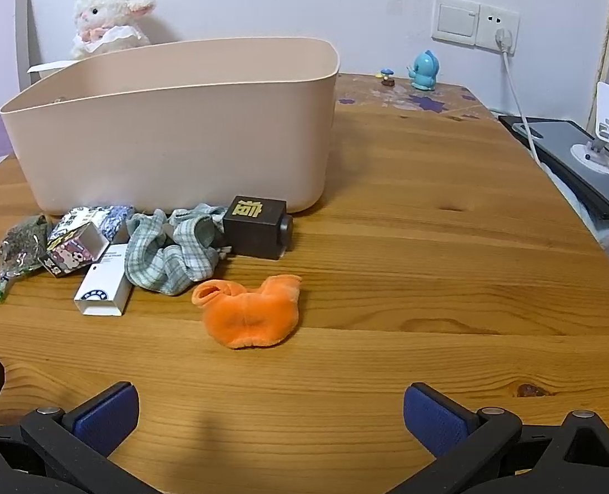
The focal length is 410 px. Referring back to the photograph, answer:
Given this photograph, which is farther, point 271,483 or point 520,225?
point 520,225

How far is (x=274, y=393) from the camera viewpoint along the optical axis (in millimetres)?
213

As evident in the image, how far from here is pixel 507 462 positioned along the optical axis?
0.08m

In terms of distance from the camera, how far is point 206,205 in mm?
313

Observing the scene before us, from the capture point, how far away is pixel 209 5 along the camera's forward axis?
65.9cm

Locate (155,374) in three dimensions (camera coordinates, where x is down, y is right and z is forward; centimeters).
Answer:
(7.2, -8.5, 21.9)

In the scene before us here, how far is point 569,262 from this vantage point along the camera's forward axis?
31.1 centimetres

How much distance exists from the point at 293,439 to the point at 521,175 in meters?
0.40

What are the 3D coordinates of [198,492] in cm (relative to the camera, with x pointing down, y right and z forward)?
(11.4, -4.9, 16.6)

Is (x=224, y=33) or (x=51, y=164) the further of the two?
(x=224, y=33)

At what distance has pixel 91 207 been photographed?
1.055 feet

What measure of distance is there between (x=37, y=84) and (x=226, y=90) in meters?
0.24

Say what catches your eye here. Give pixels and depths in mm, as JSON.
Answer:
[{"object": "worktop", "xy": [447, 262], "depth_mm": 305}]

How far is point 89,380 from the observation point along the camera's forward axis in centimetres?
21.2

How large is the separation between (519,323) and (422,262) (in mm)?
86

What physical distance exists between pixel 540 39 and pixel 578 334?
687mm

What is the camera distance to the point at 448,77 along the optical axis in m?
0.73

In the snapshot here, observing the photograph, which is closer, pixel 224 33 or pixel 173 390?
pixel 173 390
